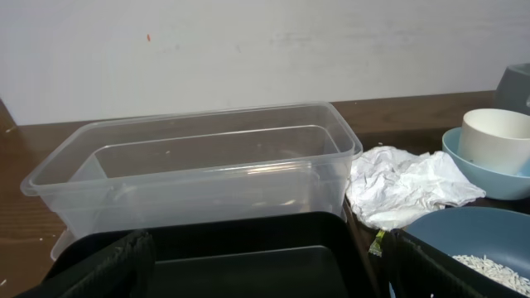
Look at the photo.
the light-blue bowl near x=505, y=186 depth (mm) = 298
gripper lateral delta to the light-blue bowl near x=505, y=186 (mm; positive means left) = -267
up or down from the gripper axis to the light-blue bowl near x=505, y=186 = down
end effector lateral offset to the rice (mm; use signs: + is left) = -200
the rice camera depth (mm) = 246
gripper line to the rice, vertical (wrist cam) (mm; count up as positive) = -132
